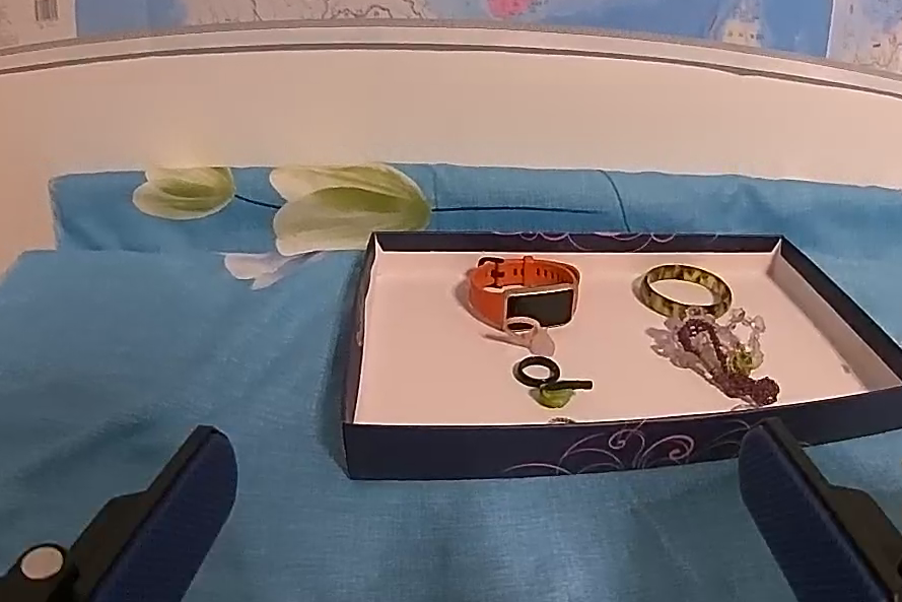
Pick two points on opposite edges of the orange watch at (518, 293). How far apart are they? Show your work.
Actual size ≈ 6.3 cm
Endpoints: (468, 293), (577, 293)
Apparent size = 577 - 468 = 109 px
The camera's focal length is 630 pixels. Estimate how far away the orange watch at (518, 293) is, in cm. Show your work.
Depth = focal length × actual size / apparent size = 630 × 6.3 / 109 = 36.4 cm
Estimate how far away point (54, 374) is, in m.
0.28
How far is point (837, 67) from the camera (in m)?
0.47
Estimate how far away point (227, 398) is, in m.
0.28
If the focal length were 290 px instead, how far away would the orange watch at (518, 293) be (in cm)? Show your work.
Depth = focal length × actual size / apparent size = 290 × 6.3 / 109 = 16.8 cm
